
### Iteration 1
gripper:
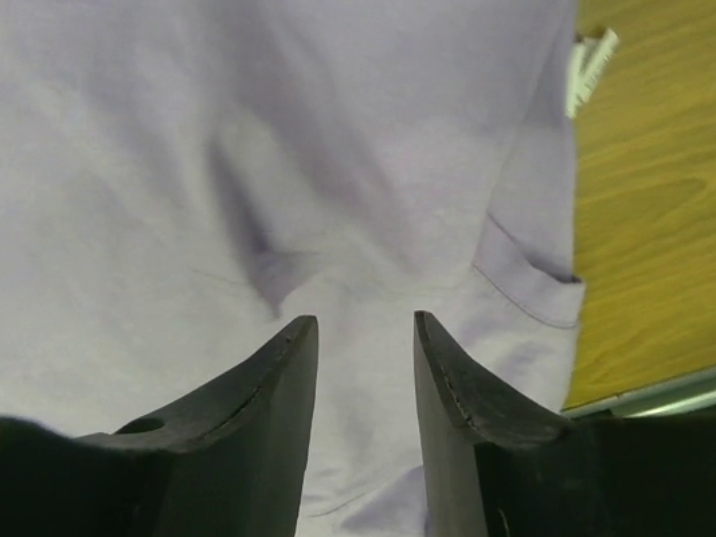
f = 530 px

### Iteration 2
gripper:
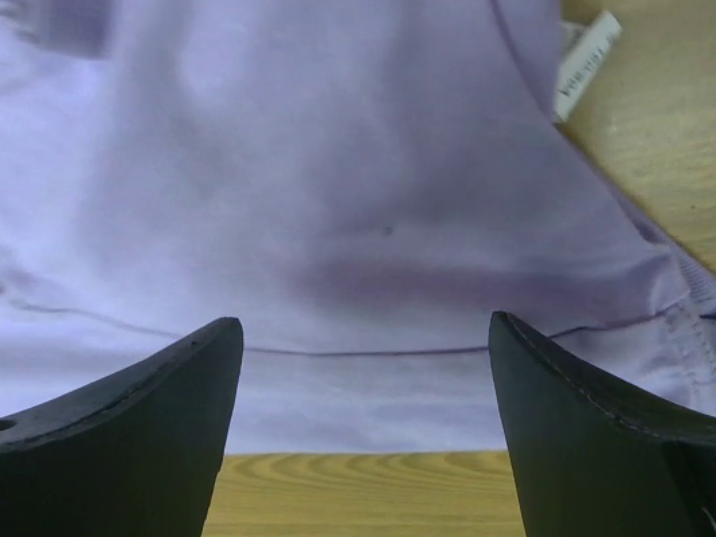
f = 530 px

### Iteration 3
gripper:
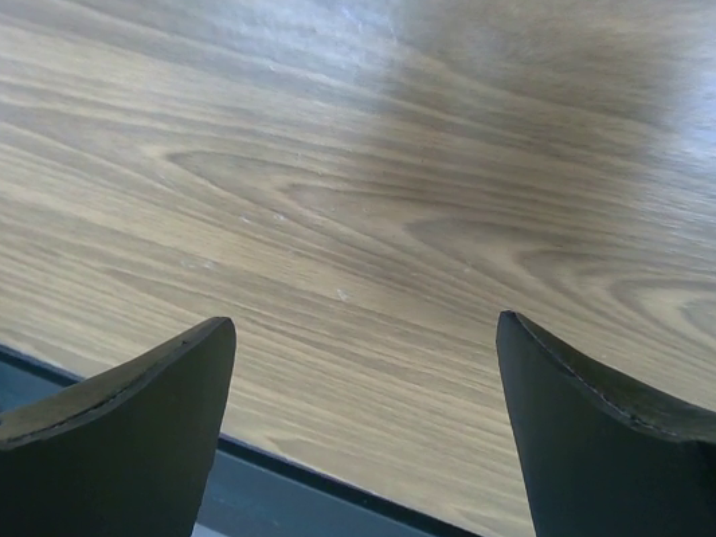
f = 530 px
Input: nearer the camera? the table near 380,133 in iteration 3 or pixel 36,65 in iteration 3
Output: table near 380,133 in iteration 3
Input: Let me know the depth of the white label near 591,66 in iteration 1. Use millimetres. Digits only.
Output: 195
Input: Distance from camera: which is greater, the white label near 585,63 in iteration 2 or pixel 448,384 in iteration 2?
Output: pixel 448,384 in iteration 2
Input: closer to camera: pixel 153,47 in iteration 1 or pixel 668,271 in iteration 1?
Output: pixel 153,47 in iteration 1
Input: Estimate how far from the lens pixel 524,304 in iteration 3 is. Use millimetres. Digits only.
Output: 174
